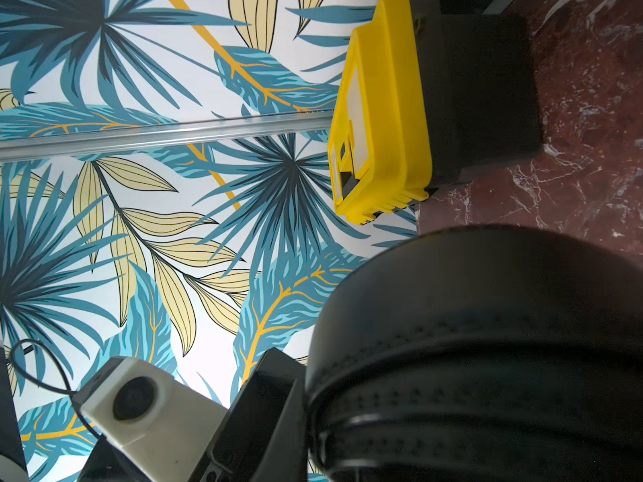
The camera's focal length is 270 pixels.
the spot at (x=228, y=357) camera depth: 26.0 in
the spot at (x=608, y=31) vs the spot at (x=94, y=258) nearer camera: the spot at (x=608, y=31)
which farther the spot at (x=285, y=421) or the spot at (x=94, y=198): the spot at (x=94, y=198)
proximity winner the spot at (x=324, y=287) vs the spot at (x=92, y=97): the spot at (x=92, y=97)
